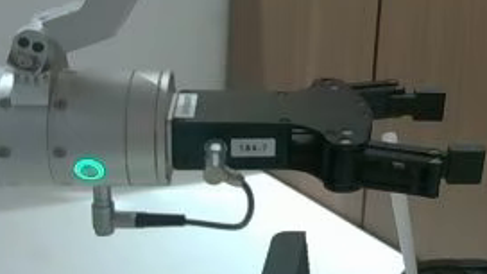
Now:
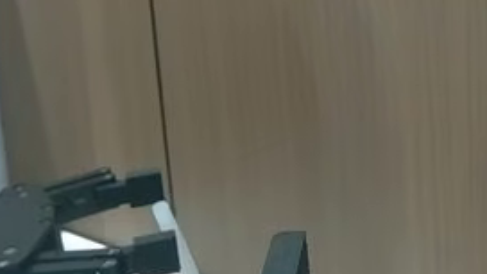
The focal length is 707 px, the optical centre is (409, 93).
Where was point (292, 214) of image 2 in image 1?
[482, 191]
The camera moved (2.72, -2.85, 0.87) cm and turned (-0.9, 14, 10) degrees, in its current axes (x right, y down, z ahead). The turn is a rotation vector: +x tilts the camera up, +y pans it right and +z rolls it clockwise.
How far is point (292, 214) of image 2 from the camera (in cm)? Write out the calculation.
Match in image 1: (482, 191)
Lens distortion: small
Without the rotation = (482, 191) rotated by (0.9, -14, -10) degrees = (324, 181)
Parallax in y = 181 - 214 = -33 px
Pixels from centre = 181 - 93 = 88 px
Depth = (focal length * move down - pixels from centre * move ahead) / parallax = (707 * (-2.85) - 88 * 0.87) / (-33) = (-2014.95 - 76.56) / (-33) = -2091.51 / (-33) = 63.4 cm
